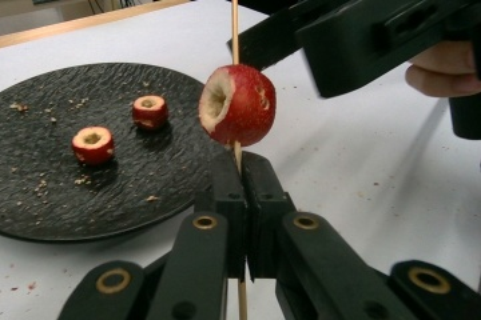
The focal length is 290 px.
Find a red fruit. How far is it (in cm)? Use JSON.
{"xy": [237, 104], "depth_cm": 8.8}
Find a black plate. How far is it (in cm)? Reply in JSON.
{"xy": [18, 184], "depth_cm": 18.9}
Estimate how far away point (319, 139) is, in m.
0.268
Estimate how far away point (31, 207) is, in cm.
17.6
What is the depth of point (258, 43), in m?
0.160
